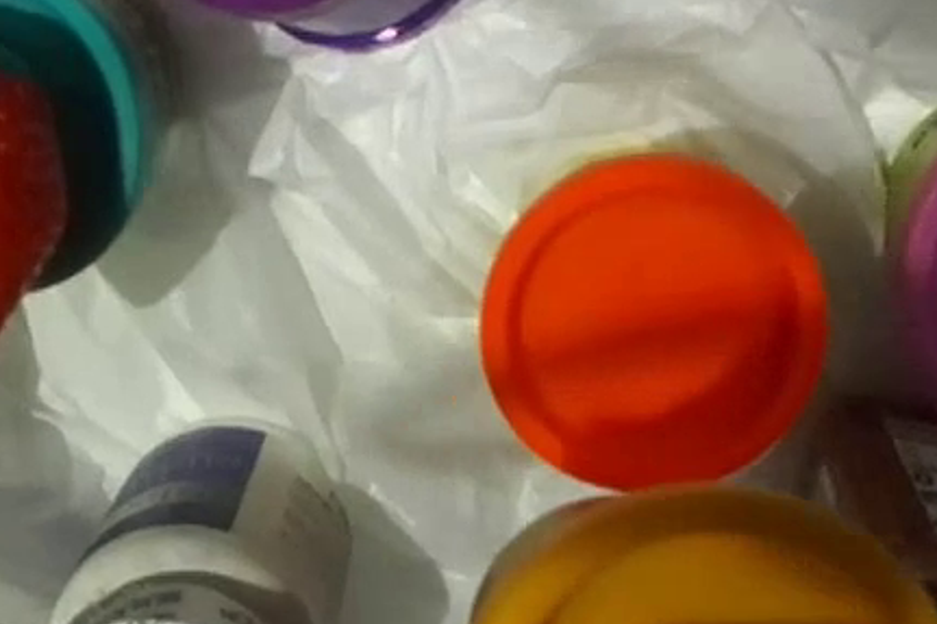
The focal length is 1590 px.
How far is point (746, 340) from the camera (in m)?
0.239
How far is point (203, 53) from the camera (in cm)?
27.5
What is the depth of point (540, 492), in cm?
29.9
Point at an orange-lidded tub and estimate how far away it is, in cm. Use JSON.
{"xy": [661, 322], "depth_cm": 24.0}
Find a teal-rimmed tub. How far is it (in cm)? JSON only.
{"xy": [116, 83], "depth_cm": 23.2}
